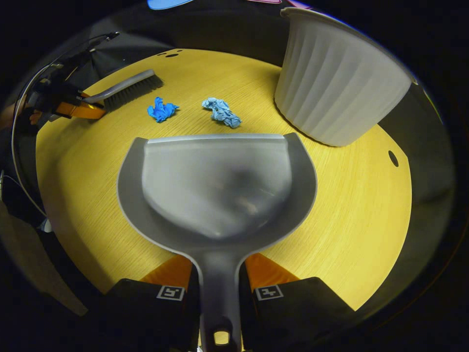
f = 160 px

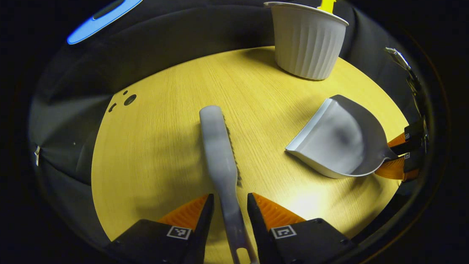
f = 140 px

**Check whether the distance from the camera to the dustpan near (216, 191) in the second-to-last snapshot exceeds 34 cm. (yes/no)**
no

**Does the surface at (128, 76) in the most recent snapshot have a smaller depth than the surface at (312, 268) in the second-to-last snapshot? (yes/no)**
no

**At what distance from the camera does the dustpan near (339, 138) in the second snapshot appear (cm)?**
19.1

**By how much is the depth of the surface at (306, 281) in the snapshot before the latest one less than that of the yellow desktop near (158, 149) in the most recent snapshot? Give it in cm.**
14.4

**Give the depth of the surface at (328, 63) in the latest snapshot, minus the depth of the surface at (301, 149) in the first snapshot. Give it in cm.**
4.6

